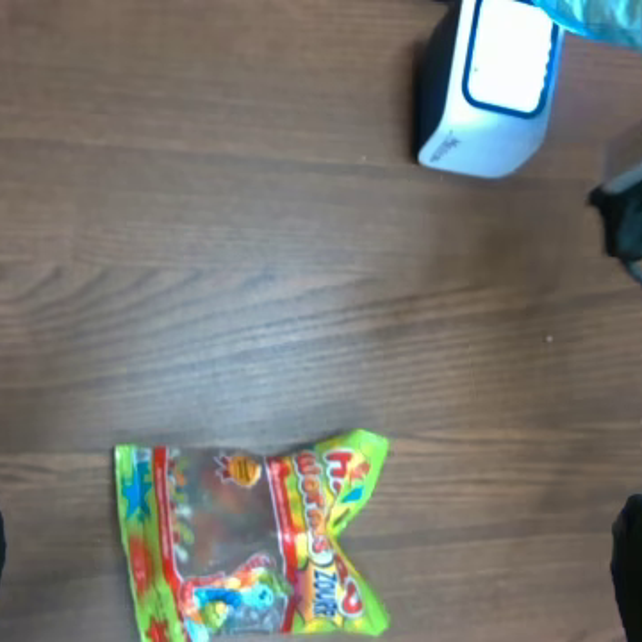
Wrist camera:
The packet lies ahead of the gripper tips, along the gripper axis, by 19.6 centimeters.
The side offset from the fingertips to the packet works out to 4.0 centimeters left.
